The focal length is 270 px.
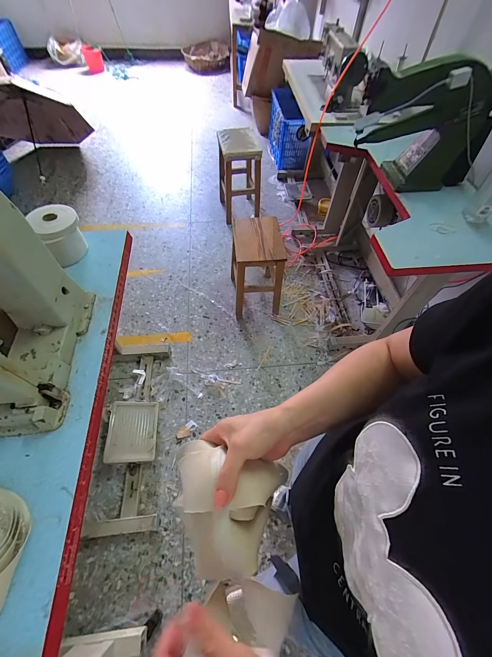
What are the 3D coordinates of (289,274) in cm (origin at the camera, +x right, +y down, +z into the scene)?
(30.2, -37.6, 189.8)

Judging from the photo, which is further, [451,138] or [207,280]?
[207,280]

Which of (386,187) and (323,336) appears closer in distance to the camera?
(386,187)

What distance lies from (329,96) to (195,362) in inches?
67.28

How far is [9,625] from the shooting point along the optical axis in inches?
16.76

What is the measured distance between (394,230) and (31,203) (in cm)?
256.4

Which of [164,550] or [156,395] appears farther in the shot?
[156,395]

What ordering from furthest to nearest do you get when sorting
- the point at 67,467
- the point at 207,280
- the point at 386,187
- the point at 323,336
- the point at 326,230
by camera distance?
the point at 326,230
the point at 207,280
the point at 323,336
the point at 386,187
the point at 67,467

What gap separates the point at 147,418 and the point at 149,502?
34.3 cm

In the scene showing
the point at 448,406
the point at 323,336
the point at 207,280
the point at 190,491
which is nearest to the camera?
the point at 448,406

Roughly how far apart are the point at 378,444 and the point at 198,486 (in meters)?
0.196

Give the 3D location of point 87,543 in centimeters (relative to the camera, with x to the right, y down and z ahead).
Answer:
(-61.3, 83.1, 105.6)

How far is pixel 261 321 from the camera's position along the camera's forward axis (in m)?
1.654

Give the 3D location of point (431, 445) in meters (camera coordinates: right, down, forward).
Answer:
(0.132, 0.083, 0.194)

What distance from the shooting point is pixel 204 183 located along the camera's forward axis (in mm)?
2428

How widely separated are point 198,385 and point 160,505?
535 mm

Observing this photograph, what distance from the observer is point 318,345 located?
158.6 cm

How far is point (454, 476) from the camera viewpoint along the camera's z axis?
7.03 inches

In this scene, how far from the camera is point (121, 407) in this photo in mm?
1262

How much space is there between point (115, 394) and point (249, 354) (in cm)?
73.2

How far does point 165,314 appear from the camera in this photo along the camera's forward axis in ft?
5.502

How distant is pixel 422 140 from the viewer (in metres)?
1.072

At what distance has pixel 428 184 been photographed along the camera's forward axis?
1.107 m
